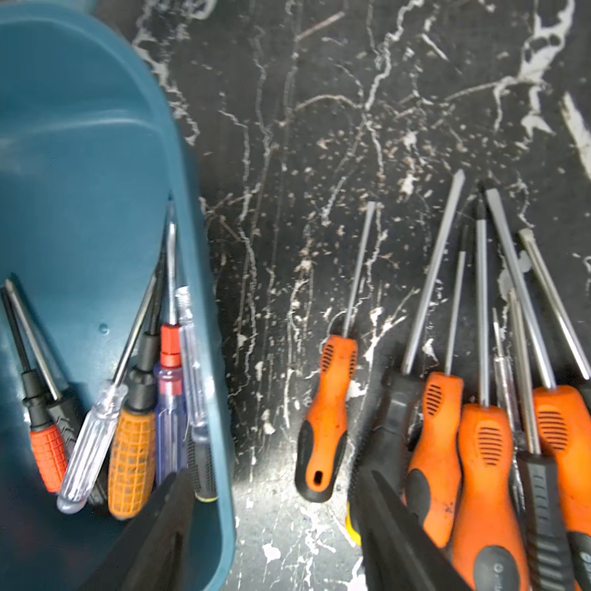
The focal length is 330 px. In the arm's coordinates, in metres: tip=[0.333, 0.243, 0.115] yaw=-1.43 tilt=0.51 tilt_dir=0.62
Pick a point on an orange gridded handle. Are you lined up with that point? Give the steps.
Orange gridded handle: pixel (133, 455)
Spot straight below the gripper: (317, 399)
Offset right in the picture: about -0.102 m
Offset up in the picture: about -0.034 m
Picture right, in the arm's axes = (cos(yaw), sin(yaw)) = (cos(-1.43), sin(-1.43)) = (0.140, -0.990)
Picture up, in the arm's axes = (-sin(yaw), cos(yaw)) = (0.990, 0.140)
Move = offset right * picture right + offset up * picture up = -0.102 * (0.140, -0.990) + (-0.034) * (0.990, 0.140) = (-0.048, 0.096) m
Goal = tip + move = (0.333, 0.243) + (-0.048, 0.096) = (0.285, 0.339) m
Distance to move = sqrt((-0.048)^2 + 0.096^2) = 0.107 m
Lined up (within 0.02 m)? 0.107 >= 0.02, so no
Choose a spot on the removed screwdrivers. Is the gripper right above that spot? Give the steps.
Removed screwdrivers: pixel (485, 446)
Spot straight below the gripper: (317, 399)
Offset right in the picture: about 0.080 m
Offset up in the picture: about -0.012 m
Picture right, in the arm's axes = (cos(yaw), sin(yaw)) = (cos(-1.43), sin(-1.43)) = (0.140, -0.990)
Picture up, in the arm's axes = (-sin(yaw), cos(yaw)) = (0.990, 0.140)
Move = offset right * picture right + offset up * picture up = 0.080 * (0.140, -0.990) + (-0.012) * (0.990, 0.140) = (-0.001, -0.081) m
Goal = tip + move = (0.333, 0.243) + (-0.001, -0.081) = (0.332, 0.162) m
Distance to move = sqrt((-0.001)^2 + (-0.081)^2) = 0.081 m
Lined up (within 0.02 m)? 0.081 >= 0.02, so no
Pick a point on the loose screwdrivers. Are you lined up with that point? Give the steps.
Loose screwdrivers: pixel (169, 410)
Spot straight below the gripper: (317, 399)
Offset right in the picture: about -0.080 m
Offset up in the picture: about -0.008 m
Picture right, in the arm's axes = (cos(yaw), sin(yaw)) = (cos(-1.43), sin(-1.43)) = (0.140, -0.990)
Picture up, in the arm's axes = (-sin(yaw), cos(yaw)) = (0.990, 0.140)
Move = offset right * picture right + offset up * picture up = -0.080 * (0.140, -0.990) + (-0.008) * (0.990, 0.140) = (-0.019, 0.078) m
Goal = tip + move = (0.333, 0.243) + (-0.019, 0.078) = (0.314, 0.321) m
Distance to move = sqrt((-0.019)^2 + 0.078^2) = 0.080 m
Lined up (within 0.02 m)? 0.080 >= 0.02, so no
